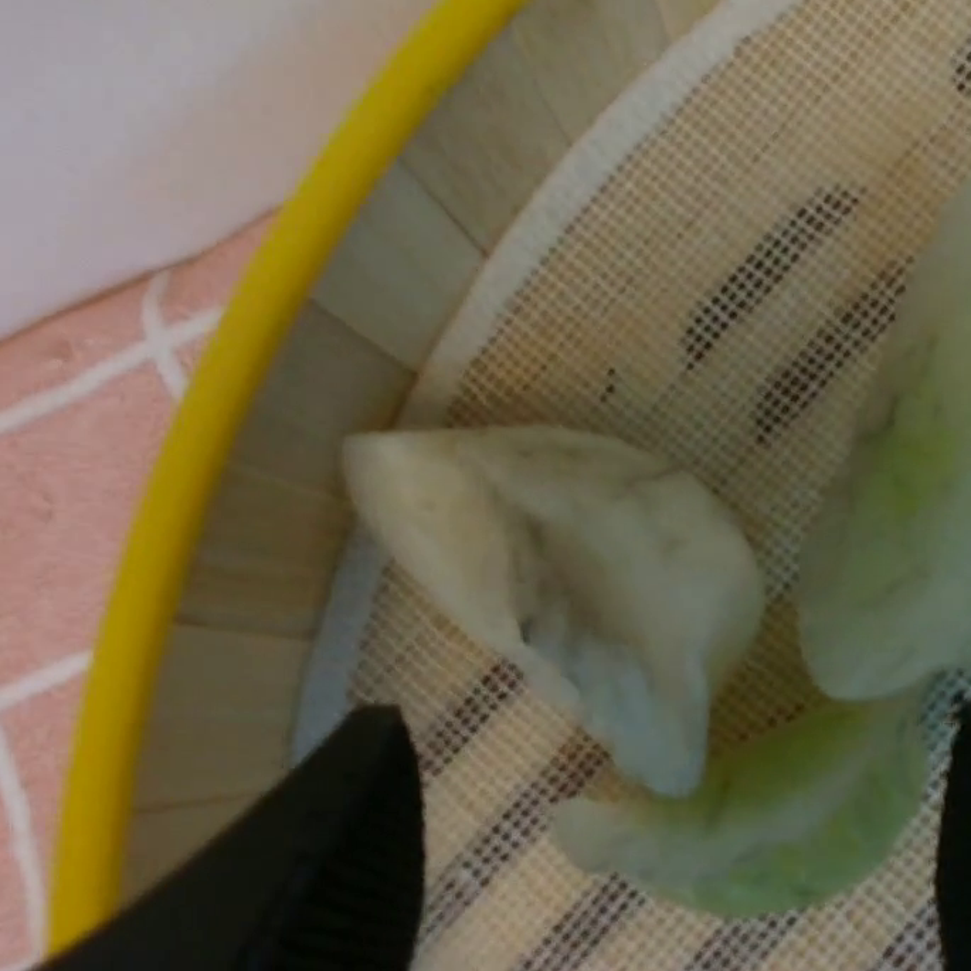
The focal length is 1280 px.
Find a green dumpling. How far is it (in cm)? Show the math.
Position in the image: (774, 817)
Endpoints: (733, 748), (796, 909)
Apparent size = √((796 − 733)² + (909 − 748)²) = 173 px
Real size ≈ 1.8 cm
Distance = focal length × real size / apparent size = 1280 × 1.8 / 173 = 13.3 cm
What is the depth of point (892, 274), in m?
0.150
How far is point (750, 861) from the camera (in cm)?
13.7
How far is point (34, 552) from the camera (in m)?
0.189
